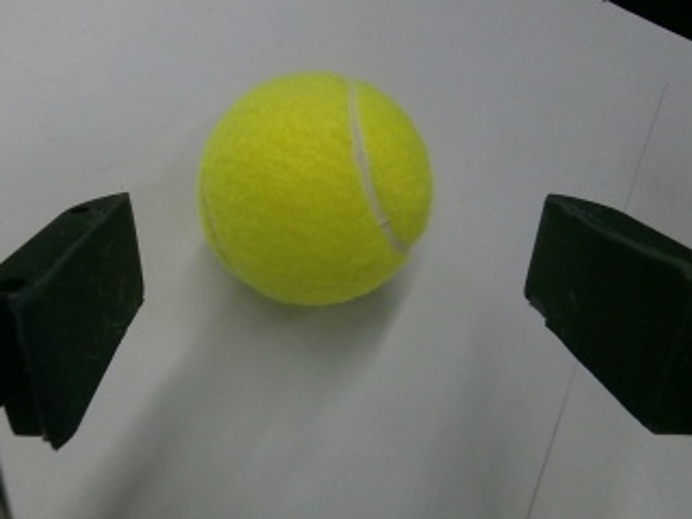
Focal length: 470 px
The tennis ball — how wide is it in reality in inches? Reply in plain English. The true width of the tennis ball is 2.4 inches.
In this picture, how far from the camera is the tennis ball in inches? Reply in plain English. The camera sees the tennis ball at a depth of 4.3 inches.
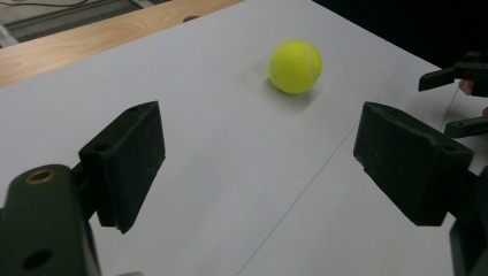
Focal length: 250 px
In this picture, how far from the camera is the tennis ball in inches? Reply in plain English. The camera sees the tennis ball at a depth of 11.4 inches.
